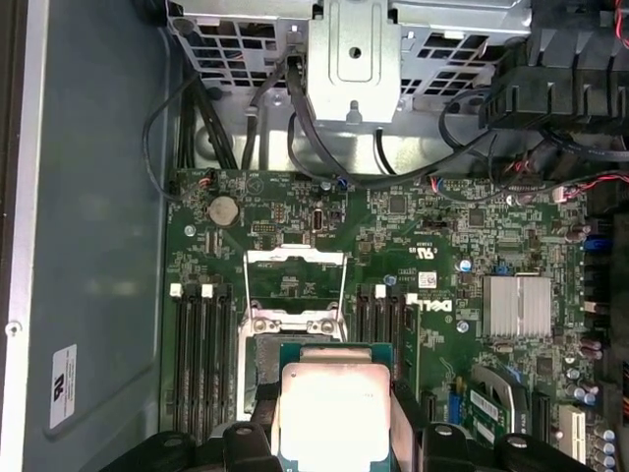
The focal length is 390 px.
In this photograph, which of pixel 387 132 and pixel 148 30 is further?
pixel 387 132

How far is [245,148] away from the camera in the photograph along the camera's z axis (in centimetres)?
29.0

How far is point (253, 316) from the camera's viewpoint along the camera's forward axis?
26.3 centimetres

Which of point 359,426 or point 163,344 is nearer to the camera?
point 359,426

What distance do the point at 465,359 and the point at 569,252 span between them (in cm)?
11.0

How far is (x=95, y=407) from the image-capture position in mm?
185

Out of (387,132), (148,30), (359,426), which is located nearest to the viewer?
(359,426)

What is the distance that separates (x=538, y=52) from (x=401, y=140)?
0.106m

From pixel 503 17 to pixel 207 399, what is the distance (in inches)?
11.54

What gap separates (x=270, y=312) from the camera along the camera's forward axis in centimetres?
26.0

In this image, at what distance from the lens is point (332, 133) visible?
294mm

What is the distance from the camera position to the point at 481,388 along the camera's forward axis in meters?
0.241

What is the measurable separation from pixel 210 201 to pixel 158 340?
4.01 inches

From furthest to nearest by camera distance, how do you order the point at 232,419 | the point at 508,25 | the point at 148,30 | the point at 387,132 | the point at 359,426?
1. the point at 387,132
2. the point at 232,419
3. the point at 148,30
4. the point at 508,25
5. the point at 359,426

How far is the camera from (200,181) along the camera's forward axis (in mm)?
254

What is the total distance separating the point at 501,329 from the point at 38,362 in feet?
0.864

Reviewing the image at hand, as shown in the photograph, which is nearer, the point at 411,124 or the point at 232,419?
the point at 232,419

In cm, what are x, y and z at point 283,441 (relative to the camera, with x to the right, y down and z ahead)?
(-1.1, 7.7, 15.0)

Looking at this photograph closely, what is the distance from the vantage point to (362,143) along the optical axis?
294 millimetres

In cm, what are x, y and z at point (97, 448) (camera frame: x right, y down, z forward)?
(-10.5, 10.2, 18.8)

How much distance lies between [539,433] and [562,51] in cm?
24.6

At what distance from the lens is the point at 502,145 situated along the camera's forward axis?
0.912 ft

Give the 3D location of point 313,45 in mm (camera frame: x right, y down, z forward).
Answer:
(0, -99, 198)
